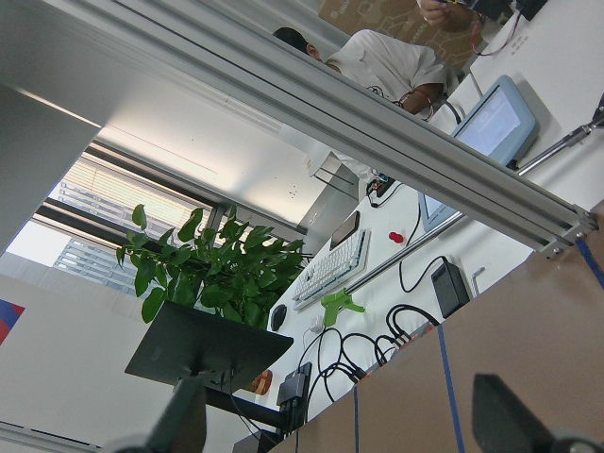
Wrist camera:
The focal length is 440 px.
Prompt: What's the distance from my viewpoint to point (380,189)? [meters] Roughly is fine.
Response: 1.25 m

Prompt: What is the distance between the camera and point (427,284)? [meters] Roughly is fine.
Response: 0.88 m

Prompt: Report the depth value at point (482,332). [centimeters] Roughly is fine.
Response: 59 cm

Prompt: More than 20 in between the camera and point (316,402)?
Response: yes

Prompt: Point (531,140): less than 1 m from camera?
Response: yes

